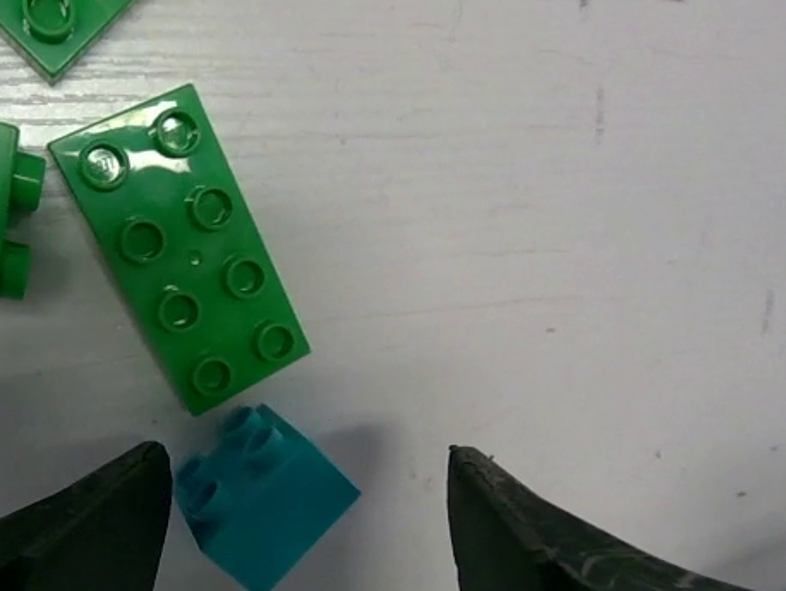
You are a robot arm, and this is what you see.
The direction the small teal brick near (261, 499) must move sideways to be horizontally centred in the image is right.
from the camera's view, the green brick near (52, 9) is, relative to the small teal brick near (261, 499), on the left.
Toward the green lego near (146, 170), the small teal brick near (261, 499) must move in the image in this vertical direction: up.
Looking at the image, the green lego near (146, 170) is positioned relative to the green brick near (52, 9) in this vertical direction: down.
